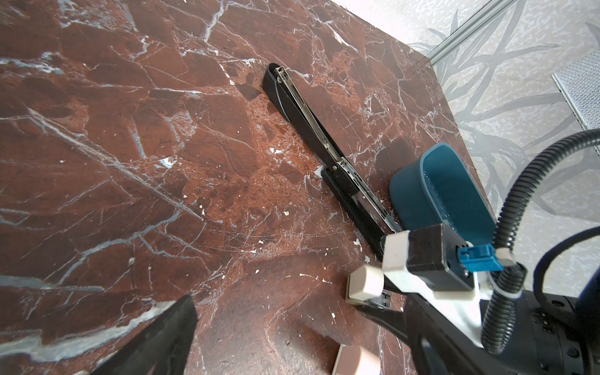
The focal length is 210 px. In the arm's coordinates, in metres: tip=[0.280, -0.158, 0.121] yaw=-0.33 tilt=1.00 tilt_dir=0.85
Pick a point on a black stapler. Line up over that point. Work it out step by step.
Black stapler: at (308, 113)
Spot straight below the gripper: (230, 298)
Gap right in the image ≈ 0.064 m
Gap up in the image ≈ 0.195 m
Image right, in the arm's axes = (cos(yaw), sin(yaw)) = (cos(-0.33), sin(-0.33)) = (0.946, -0.324)
Image up, in the arm's axes = (-sin(yaw), cos(yaw)) = (0.324, 0.946)
Move = gap right * image right + gap up * image up = 0.064 * (0.946, -0.324) + 0.195 * (0.324, 0.946) = (0.124, 0.164) m
New position = tip + move = (0.280, -0.158) + (0.124, 0.164) = (0.404, 0.006) m
Length of the move = sqrt(0.124^2 + 0.164^2) = 0.206 m
Lined up already (within 0.02 m)? 0.206 >= 0.02, so no
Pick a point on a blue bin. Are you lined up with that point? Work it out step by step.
Blue bin: at (422, 181)
Spot straight below the gripper: (230, 298)
Gap right in the image ≈ 0.222 m
Gap up in the image ≈ 0.129 m
Image right, in the arm's axes = (cos(yaw), sin(yaw)) = (cos(-0.33), sin(-0.33)) = (0.946, -0.324)
Image up, in the arm's axes = (-sin(yaw), cos(yaw)) = (0.324, 0.946)
Move = gap right * image right + gap up * image up = 0.222 * (0.946, -0.324) + 0.129 * (0.324, 0.946) = (0.252, 0.050) m
New position = tip + move = (0.280, -0.158) + (0.252, 0.050) = (0.532, -0.108) m
Length of the move = sqrt(0.252^2 + 0.050^2) = 0.257 m
Lined up (within 0.02 m)? 0.257 >= 0.02, so no
